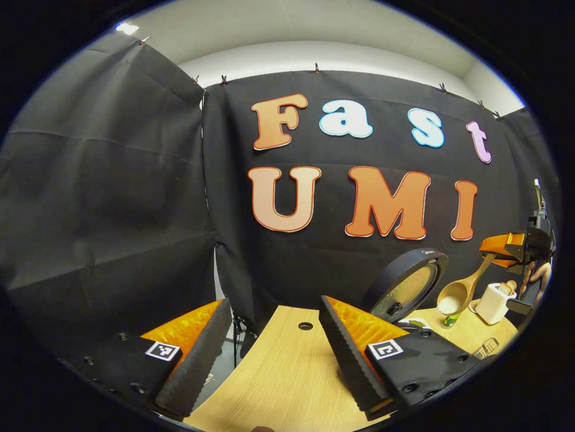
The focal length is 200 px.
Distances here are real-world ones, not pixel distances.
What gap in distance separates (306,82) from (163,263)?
112.4cm

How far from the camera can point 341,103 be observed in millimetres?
714

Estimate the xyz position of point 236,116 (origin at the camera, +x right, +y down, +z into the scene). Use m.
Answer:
(-0.248, -0.584, 0.836)

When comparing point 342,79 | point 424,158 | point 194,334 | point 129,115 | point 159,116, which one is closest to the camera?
point 194,334

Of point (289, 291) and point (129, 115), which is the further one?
point (289, 291)

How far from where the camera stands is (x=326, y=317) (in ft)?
0.418

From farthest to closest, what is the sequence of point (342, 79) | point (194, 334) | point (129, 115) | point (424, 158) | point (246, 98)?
1. point (246, 98)
2. point (342, 79)
3. point (424, 158)
4. point (129, 115)
5. point (194, 334)

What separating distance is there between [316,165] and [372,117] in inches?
14.73

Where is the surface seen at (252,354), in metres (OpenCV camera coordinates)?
(-0.095, 0.481, 0.435)

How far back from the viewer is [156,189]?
57.3cm

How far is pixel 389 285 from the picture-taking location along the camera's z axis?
0.276m

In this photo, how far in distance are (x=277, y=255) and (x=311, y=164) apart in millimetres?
479

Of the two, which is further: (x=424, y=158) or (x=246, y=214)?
(x=246, y=214)

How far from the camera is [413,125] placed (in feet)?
2.088

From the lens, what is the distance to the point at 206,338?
82 mm

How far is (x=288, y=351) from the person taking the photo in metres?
0.467

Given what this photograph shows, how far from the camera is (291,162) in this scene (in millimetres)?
787

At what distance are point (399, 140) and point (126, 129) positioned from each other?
1.047 m

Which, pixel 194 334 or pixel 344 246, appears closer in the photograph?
pixel 194 334

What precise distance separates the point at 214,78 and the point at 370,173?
3.558ft

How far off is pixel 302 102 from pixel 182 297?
1122 mm

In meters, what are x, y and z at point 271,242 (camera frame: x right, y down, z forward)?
(-0.071, 0.135, 0.861)

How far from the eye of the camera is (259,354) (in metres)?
0.438
